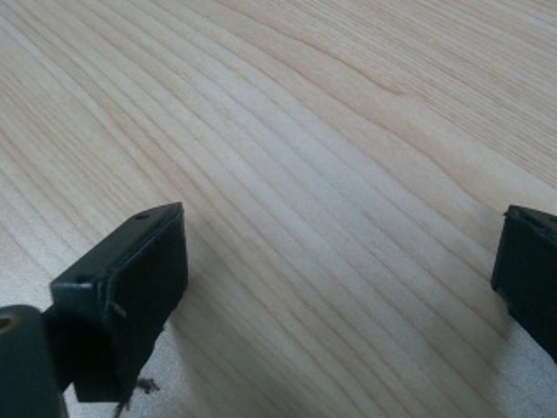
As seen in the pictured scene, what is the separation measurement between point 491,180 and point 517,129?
2.5 centimetres

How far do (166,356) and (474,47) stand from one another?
0.519 ft

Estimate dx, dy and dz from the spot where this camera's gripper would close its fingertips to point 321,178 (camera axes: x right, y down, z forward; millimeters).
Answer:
(-2, -19, 13)

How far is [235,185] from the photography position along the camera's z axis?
125 mm

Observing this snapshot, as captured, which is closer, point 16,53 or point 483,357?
point 483,357

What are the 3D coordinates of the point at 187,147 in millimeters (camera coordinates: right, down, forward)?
(-31, -21, 133)

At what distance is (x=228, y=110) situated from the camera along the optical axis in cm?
13.9

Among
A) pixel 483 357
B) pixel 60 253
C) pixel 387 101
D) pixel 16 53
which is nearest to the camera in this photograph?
pixel 483 357

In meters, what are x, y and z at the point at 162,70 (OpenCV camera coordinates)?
(-0.045, -0.054, 0.150)

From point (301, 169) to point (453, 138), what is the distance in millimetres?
55

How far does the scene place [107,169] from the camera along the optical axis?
0.427 ft

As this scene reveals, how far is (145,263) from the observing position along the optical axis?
2.96 inches

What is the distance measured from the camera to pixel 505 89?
0.452 feet

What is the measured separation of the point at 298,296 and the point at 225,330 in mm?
22

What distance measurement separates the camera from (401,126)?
0.132m

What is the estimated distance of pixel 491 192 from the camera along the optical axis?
4.68 inches

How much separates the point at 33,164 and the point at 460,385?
0.487ft

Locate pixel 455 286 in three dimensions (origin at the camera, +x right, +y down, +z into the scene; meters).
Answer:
(0.051, 0.022, 0.106)

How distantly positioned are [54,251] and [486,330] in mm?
128

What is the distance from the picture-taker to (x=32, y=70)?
0.502 feet

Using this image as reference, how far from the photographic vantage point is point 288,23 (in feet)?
0.521

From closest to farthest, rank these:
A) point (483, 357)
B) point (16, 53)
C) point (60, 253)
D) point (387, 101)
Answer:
point (483, 357) < point (60, 253) < point (387, 101) < point (16, 53)

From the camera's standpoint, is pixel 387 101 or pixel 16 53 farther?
pixel 16 53

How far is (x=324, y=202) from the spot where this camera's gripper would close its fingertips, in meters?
0.014

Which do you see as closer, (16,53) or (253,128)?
(253,128)

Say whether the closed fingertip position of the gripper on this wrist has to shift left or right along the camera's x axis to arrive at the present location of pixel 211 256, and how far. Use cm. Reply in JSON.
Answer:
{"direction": "left", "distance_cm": 3.6}

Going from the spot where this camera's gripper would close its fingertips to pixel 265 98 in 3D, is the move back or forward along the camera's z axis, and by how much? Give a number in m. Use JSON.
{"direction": "forward", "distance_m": 0.029}
